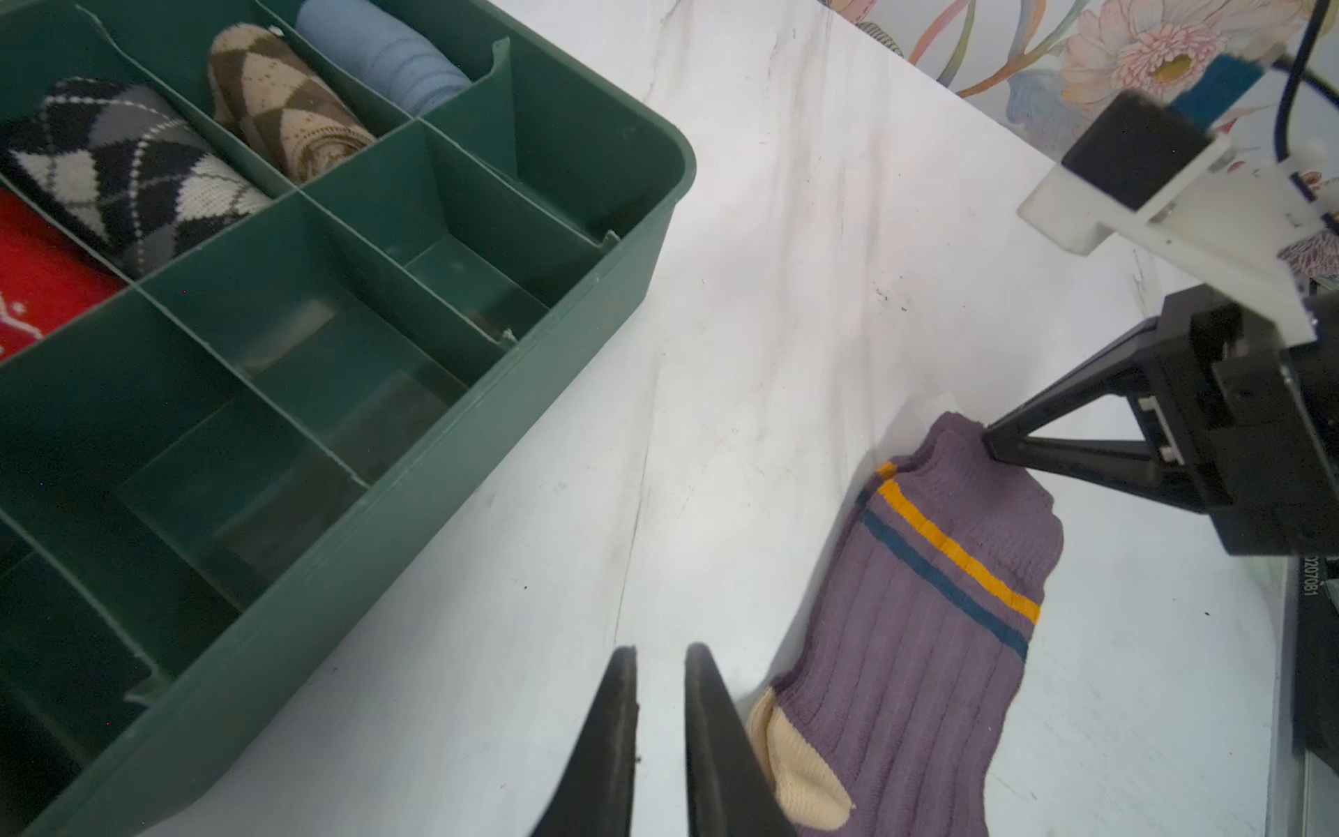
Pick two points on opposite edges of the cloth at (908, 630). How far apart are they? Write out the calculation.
True span ≈ 10.5 cm
Endpoints: (813, 606), (1024, 661)
Span in the image = sqrt((1024 - 813)^2 + (661 - 606)^2) = 218 px
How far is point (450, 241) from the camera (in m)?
0.261
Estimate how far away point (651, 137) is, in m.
0.215
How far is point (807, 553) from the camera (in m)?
0.231
